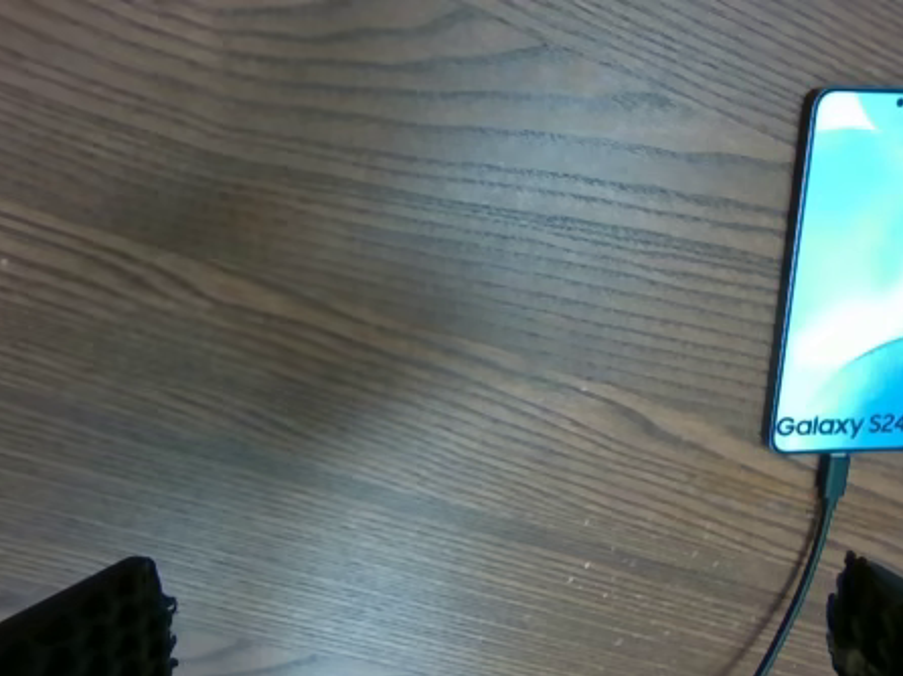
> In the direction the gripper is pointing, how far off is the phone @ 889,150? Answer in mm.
about 211 millimetres
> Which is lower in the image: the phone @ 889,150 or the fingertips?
the fingertips
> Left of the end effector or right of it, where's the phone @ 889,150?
right
